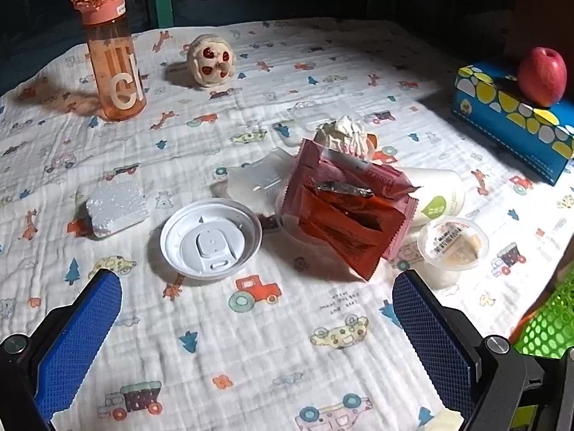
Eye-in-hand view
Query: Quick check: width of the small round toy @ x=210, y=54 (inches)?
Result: ~3 inches.
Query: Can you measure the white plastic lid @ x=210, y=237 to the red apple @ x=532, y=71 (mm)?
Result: ~469 millimeters.
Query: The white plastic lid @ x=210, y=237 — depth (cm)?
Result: ~32 centimeters.
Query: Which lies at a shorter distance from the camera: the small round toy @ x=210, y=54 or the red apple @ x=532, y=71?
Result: The red apple.
